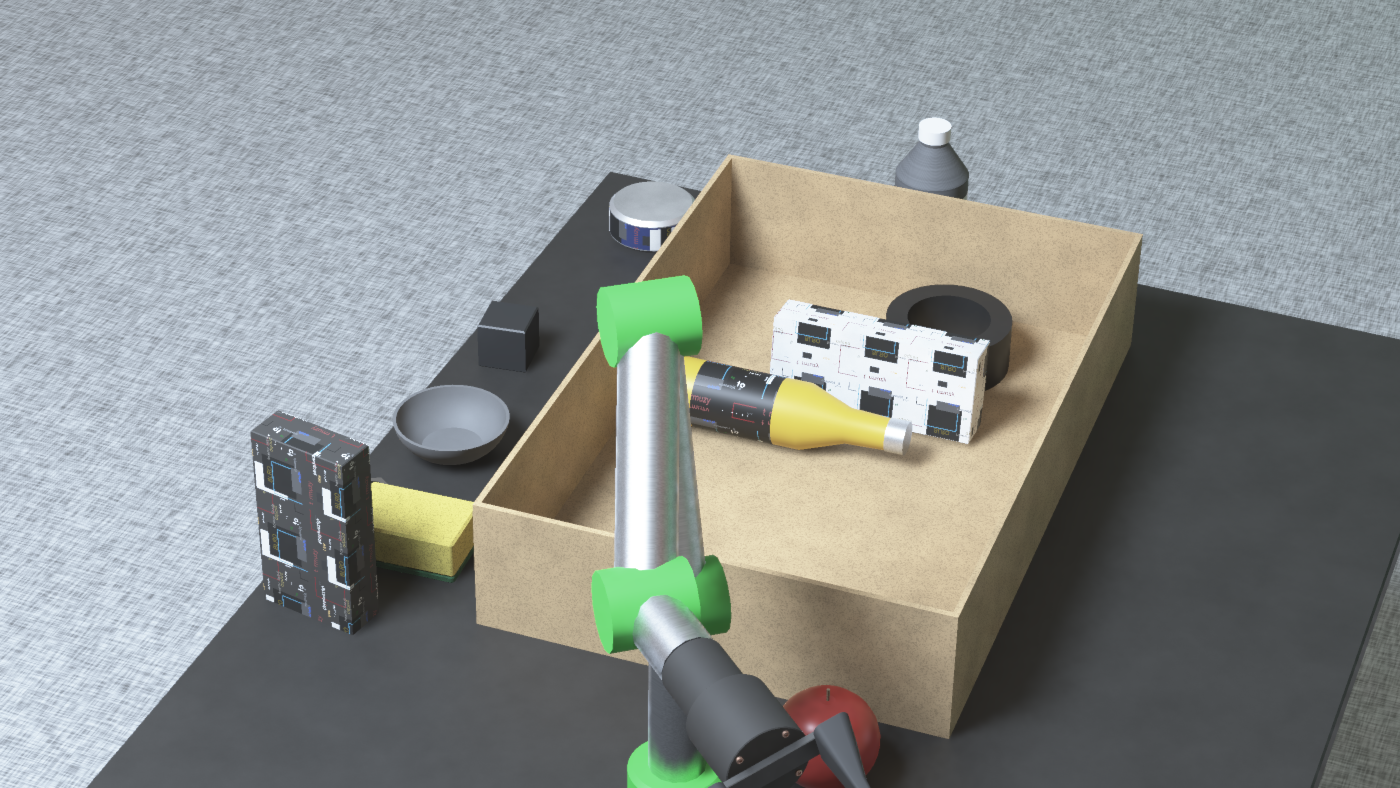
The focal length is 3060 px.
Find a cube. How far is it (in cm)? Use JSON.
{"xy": [508, 336], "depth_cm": 277.5}
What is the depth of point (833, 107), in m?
4.47
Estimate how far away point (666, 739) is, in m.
2.26
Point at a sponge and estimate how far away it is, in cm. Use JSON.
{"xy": [421, 532], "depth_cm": 252.4}
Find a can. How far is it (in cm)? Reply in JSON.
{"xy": [647, 214], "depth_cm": 296.1}
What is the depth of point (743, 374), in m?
2.68
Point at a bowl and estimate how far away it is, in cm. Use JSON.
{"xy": [451, 423], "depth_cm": 271.5}
